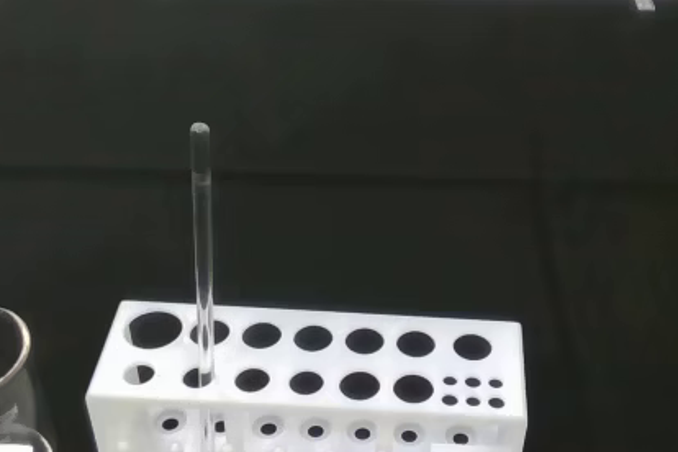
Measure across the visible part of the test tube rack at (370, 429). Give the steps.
True size ≈ 22.7 cm
Edge pixels: (92, 422), (523, 443)
Size in the image = √((523 − 92)² + (443 − 422)²) = 432 px
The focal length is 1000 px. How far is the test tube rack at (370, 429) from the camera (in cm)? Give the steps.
Depth = focal length × true size / size in the image = 1000 × 22.7 / 432 = 52.5 cm
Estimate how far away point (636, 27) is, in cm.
101.1
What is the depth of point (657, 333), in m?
0.690
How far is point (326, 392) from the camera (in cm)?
52.2
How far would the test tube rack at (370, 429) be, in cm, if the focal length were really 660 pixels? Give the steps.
Depth = focal length × true size / size in the image = 660 × 22.7 / 432 = 34.7 cm
